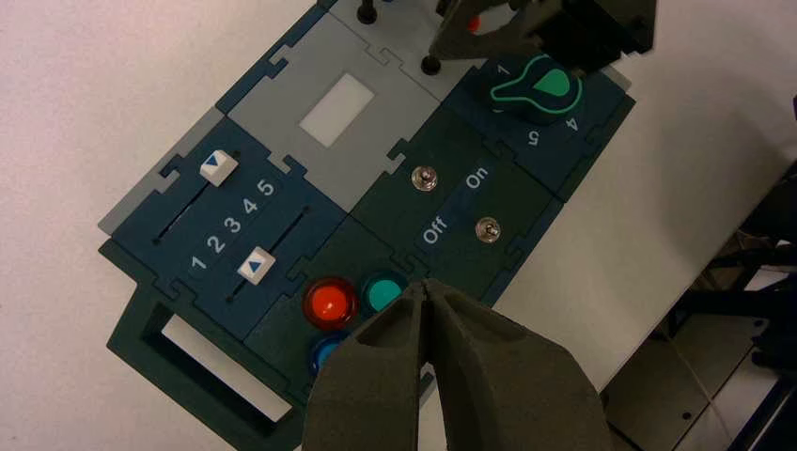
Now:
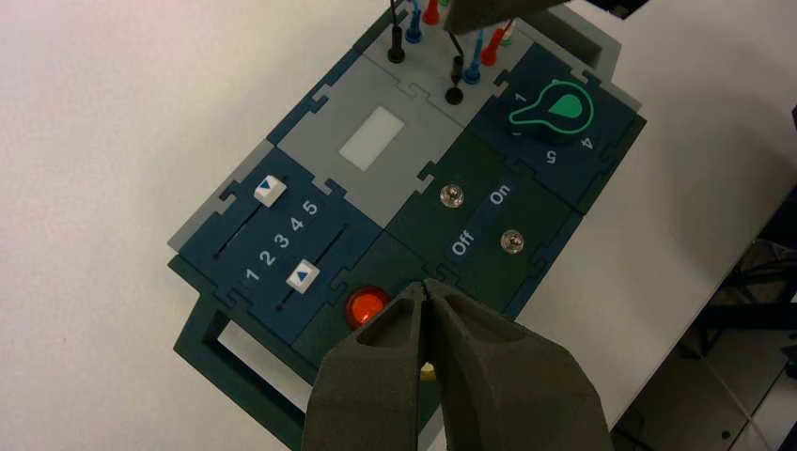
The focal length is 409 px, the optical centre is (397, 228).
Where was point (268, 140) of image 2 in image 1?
[217, 108]
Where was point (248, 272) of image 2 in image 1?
[194, 260]
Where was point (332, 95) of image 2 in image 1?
[292, 58]
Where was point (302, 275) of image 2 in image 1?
[254, 265]
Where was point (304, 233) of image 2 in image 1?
[258, 217]
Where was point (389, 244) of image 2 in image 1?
[354, 231]
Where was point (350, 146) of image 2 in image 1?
[312, 118]
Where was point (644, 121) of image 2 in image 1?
[633, 102]
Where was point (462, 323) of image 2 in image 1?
on the gripper
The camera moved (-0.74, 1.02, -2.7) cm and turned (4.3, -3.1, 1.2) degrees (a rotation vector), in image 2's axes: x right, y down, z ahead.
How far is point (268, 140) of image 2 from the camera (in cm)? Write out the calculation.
Match in image 1: (217, 108)
Lens distortion: small
Corrected for the turn = (217, 108) rotated by (-4.3, 3.1, -1.2) degrees = (244, 146)
Parallax in x = 244 - 268 = -24 px
Pixels from centre = 244 - 397 = -153 px
Depth = (focal length * move right - pixels from centre * move ahead) / parallax = (409 * (-0.74) - (-153) * (-2.7)) / (-24) = (-302.66 - 413.1) / (-24) = -715.76 / (-24) = 29.8 cm
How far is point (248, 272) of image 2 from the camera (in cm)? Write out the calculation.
Match in image 1: (194, 260)
Lens distortion: small
Corrected for the turn = (194, 260) rotated by (-4.3, 3.1, -1.2) degrees = (220, 294)
Parallax in x = 220 - 248 = -28 px
Pixels from centre = 220 - 397 = -177 px
Depth = (focal length * move right - pixels from centre * move ahead) / parallax = (409 * (-0.74) - (-177) * (-2.7)) / (-28) = (-302.66 - 477.9) / (-28) = -780.56 / (-28) = 27.9 cm
